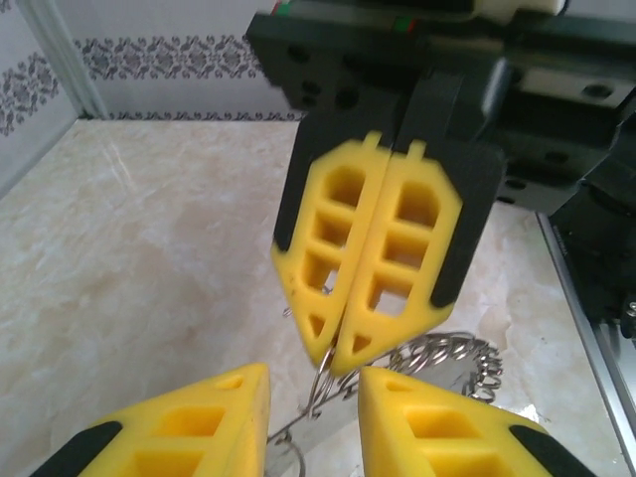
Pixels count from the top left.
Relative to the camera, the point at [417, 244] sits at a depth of 10 centimeters.
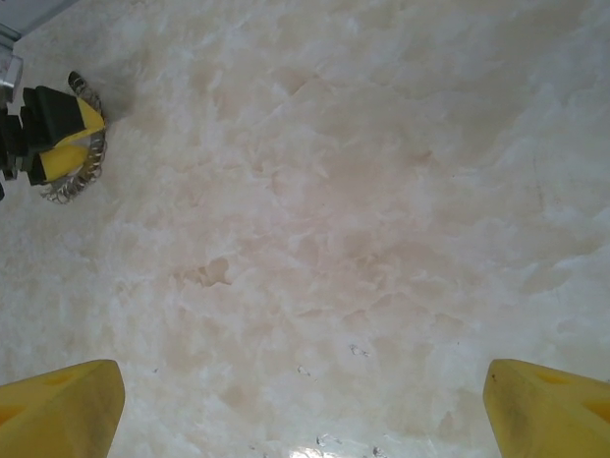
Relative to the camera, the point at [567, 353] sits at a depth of 23 centimeters.
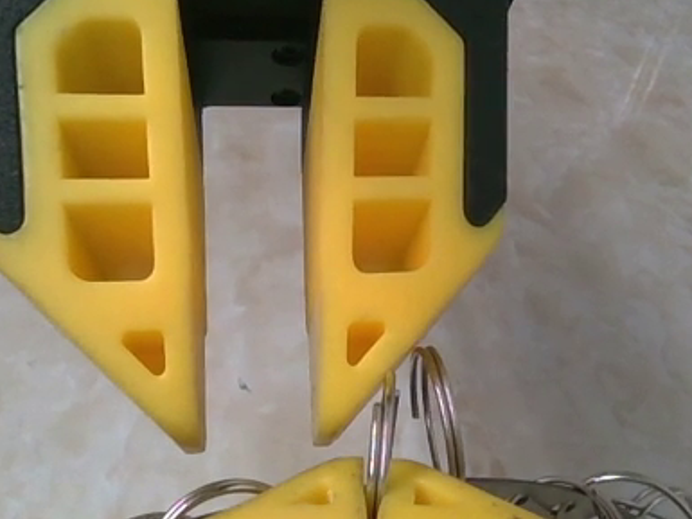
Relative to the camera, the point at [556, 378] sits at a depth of 35 centimeters.
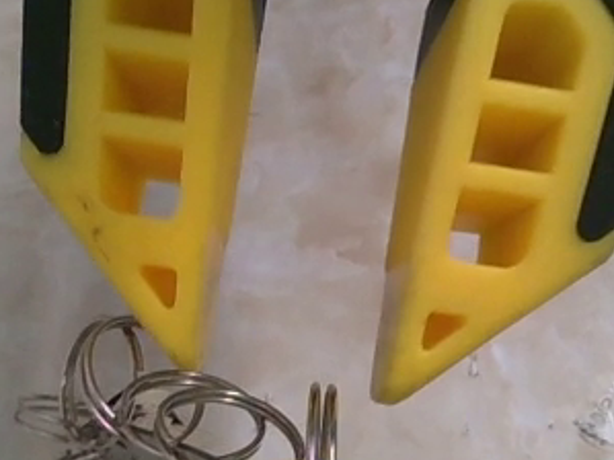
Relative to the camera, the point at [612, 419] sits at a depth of 27 centimeters.
